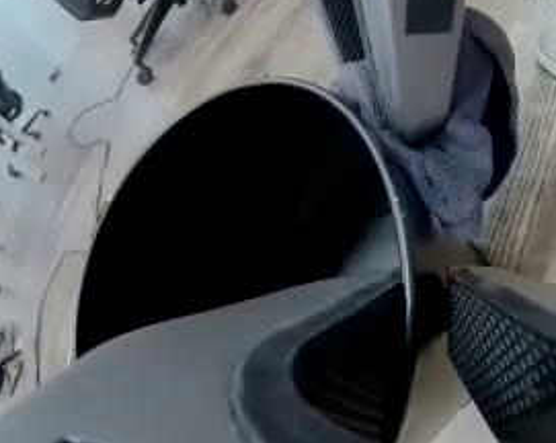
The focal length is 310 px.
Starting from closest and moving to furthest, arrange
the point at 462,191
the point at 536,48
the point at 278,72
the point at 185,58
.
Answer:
the point at 462,191, the point at 536,48, the point at 278,72, the point at 185,58

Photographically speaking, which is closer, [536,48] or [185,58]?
[536,48]

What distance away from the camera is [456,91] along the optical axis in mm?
108

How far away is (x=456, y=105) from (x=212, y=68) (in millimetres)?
848

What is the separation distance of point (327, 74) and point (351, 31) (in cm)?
42.2

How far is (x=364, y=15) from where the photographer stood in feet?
0.28

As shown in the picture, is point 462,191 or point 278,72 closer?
point 462,191

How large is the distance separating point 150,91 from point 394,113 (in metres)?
1.15

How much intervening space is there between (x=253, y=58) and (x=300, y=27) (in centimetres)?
13.8

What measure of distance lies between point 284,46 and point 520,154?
565 millimetres

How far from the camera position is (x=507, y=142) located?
0.12 meters

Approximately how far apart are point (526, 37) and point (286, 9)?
63.2 cm

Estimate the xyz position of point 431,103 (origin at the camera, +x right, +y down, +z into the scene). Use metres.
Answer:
(0.055, -0.043, 0.101)

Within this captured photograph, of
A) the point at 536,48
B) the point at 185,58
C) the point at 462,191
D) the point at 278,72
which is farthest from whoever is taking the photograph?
the point at 185,58

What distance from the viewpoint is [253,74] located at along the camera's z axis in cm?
68.1

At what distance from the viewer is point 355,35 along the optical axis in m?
0.13

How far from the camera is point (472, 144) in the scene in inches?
4.30

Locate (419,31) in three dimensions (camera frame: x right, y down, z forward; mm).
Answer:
(40, -58, 76)

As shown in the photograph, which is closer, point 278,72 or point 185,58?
point 278,72

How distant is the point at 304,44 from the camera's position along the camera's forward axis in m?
0.60

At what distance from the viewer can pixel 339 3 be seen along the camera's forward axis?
0.12m

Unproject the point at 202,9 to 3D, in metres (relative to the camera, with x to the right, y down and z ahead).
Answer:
(-0.377, -0.806, 1.150)

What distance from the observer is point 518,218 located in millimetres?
258
